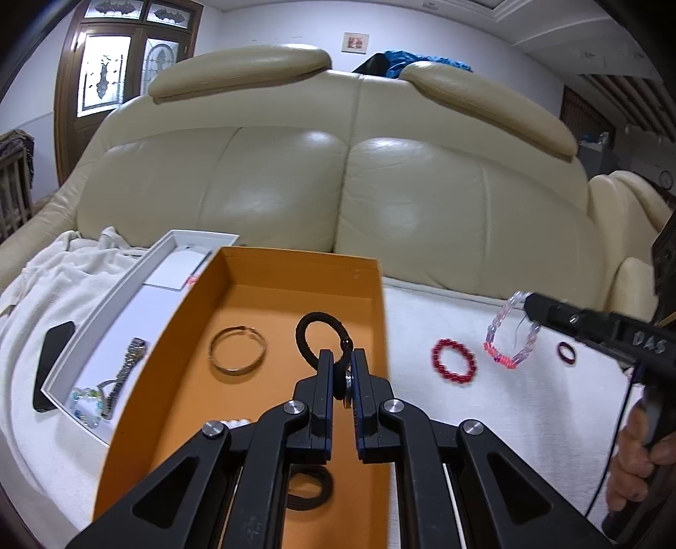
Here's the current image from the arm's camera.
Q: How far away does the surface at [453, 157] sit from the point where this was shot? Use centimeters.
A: 39.6cm.
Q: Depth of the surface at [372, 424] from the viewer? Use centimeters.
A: 7.3cm.
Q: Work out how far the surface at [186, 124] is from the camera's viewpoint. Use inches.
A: 18.2in.
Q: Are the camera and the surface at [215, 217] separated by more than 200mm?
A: Yes.
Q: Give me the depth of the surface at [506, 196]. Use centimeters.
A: 37.3cm.
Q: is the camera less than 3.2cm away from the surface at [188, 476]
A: No.
